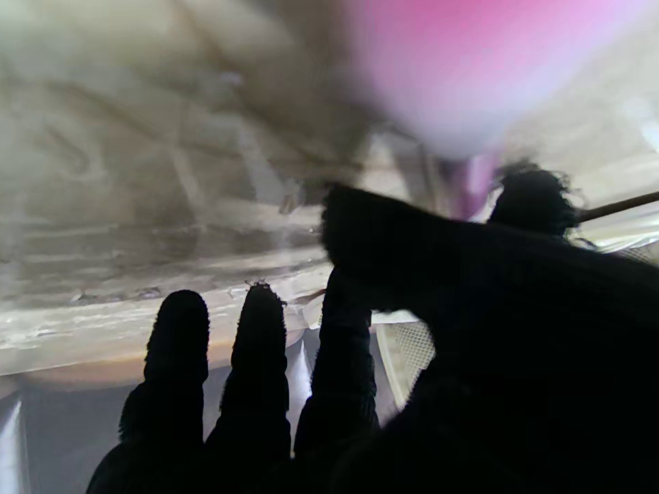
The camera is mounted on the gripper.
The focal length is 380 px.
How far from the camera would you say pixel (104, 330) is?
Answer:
219 millimetres.
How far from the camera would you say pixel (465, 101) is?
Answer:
64 millimetres.
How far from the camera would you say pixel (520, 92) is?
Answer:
65 millimetres.
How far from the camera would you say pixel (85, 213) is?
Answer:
71 millimetres.
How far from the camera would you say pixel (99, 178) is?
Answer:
60 millimetres.
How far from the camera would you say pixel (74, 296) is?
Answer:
129 millimetres.
